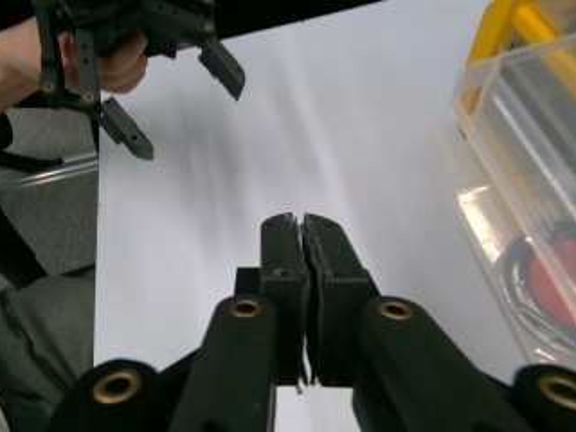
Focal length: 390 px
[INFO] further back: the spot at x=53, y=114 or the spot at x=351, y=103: the spot at x=53, y=114
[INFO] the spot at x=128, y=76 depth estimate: 297 millimetres
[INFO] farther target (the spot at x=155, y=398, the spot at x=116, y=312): the spot at x=116, y=312
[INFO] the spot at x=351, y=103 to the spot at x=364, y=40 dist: 102 millimetres
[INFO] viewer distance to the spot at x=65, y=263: 998 millimetres
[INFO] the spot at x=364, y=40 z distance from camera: 453 millimetres
